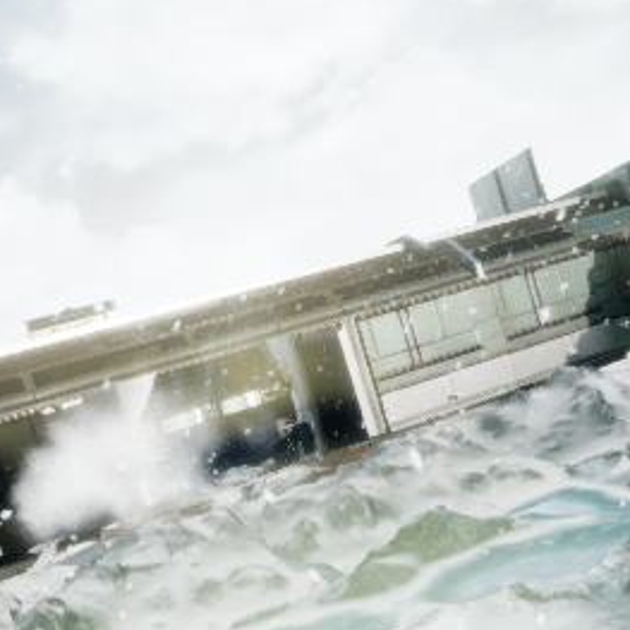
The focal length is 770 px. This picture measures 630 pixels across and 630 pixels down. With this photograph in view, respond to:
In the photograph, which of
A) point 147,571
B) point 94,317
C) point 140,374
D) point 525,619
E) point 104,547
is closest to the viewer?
point 525,619

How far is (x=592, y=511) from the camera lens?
11.0m

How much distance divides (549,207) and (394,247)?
17.6 ft

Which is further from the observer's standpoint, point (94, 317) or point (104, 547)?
point (94, 317)

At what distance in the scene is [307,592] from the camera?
980cm

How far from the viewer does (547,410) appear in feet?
51.0

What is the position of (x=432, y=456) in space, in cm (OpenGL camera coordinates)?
(205, -258, -1368)

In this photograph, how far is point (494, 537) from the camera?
33.2 feet

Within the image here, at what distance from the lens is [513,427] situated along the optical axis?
15.5 meters

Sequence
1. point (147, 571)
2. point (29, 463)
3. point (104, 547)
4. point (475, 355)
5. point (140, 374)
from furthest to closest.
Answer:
point (475, 355), point (140, 374), point (29, 463), point (104, 547), point (147, 571)

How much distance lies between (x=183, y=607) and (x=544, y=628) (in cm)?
501

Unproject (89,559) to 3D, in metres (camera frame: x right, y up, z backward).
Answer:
(-4.01, -4.33, -12.77)

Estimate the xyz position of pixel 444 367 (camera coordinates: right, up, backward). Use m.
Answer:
(2.94, -1.34, -18.22)

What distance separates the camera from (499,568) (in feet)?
31.5

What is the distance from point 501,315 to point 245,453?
9761 mm

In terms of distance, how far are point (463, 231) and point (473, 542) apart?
555 inches

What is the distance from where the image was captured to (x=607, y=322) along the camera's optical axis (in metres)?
20.2

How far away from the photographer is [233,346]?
662 inches

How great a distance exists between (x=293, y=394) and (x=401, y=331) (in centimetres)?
331

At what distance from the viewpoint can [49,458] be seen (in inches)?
570

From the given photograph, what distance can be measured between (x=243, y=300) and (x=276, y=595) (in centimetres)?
1052

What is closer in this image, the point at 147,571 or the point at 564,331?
the point at 147,571

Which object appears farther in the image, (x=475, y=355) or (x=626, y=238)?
(x=626, y=238)
